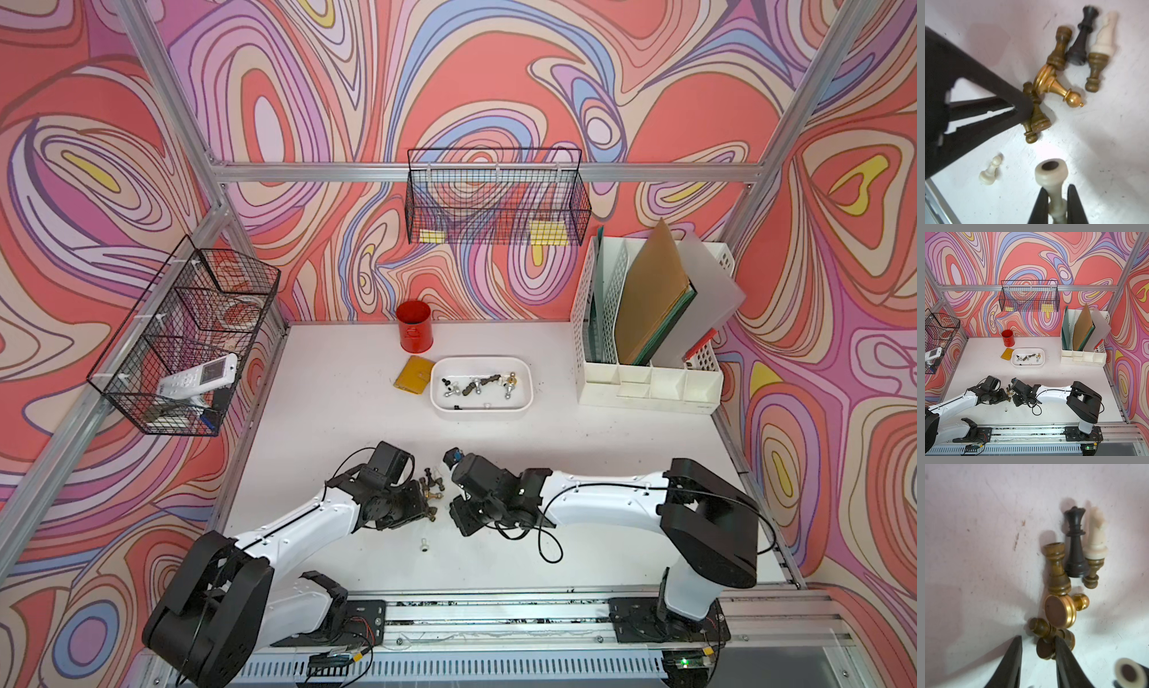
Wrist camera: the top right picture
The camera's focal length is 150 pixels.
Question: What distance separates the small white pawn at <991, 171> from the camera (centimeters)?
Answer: roughly 16.2 centimeters

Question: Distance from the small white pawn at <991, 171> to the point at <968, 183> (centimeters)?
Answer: roughly 4.0 centimeters

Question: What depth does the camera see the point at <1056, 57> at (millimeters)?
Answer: roughly 122 millimeters

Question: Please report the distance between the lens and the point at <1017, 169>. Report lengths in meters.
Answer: roughly 0.155 meters

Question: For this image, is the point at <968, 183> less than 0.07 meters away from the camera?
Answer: no

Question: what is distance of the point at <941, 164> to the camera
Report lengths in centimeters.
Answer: roughly 9.2 centimeters

